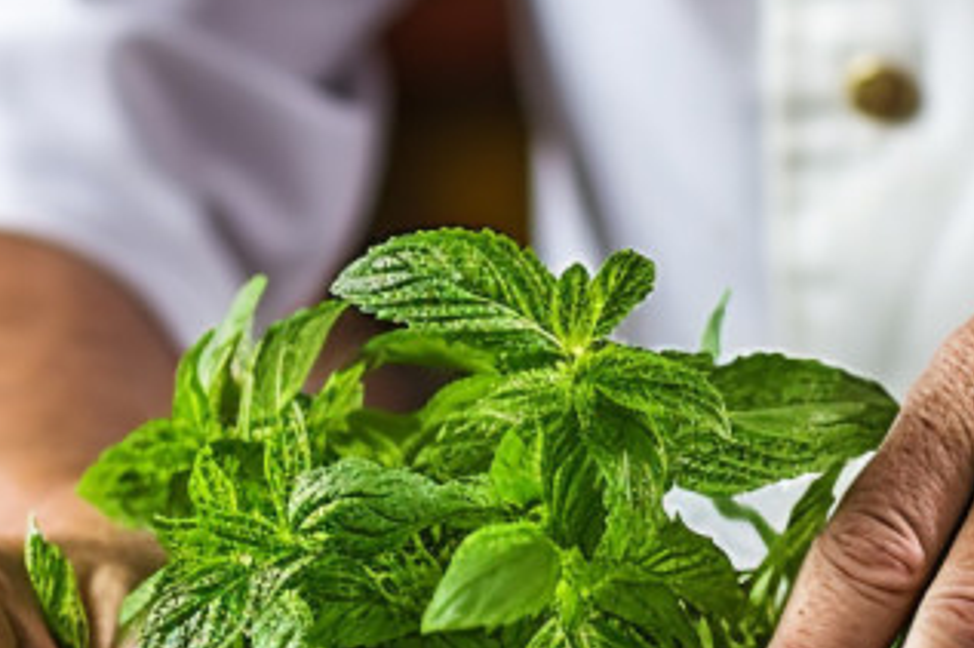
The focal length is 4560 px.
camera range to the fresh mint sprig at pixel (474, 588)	0.812 meters
